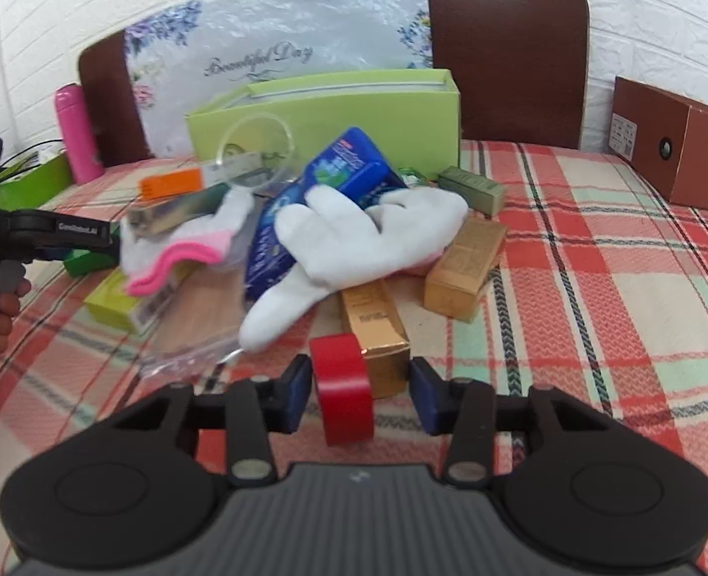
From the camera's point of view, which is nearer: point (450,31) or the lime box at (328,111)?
the lime box at (328,111)
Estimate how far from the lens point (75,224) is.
around 8.0 inches
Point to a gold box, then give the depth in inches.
(378,345), 5.3 inches
